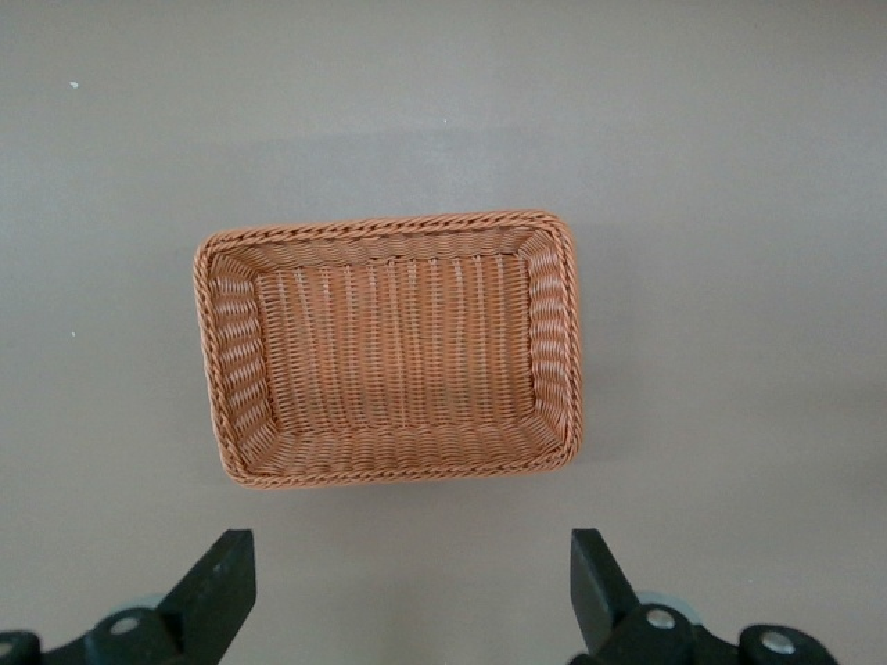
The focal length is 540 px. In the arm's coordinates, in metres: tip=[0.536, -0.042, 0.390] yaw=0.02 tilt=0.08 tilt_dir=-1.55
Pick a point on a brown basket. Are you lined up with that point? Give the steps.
Brown basket: at (380, 349)
Going straight down, the gripper lands at: (437, 336)
Offset right in the picture ≈ -0.058 m
Offset up in the picture ≈ -0.013 m
Picture right, in the arm's axes = (cos(yaw), sin(yaw)) = (cos(0.02), sin(0.02)) = (1.000, 0.020)
Picture up, in the arm's axes = (-sin(yaw), cos(yaw)) = (-0.020, 1.000)
Move = offset right × picture right + offset up × picture up = -0.058 × (1.000, 0.020) + (-0.013) × (-0.020, 1.000) = (-0.058, -0.014) m
Goal = tip + move = (0.536, -0.042) + (-0.058, -0.014) = (0.478, -0.056) m
Distance to move = √((-0.058)² + (-0.014)²) = 0.060 m
Lined up (within 0.02 m)? 0.060 ≥ 0.02, so no
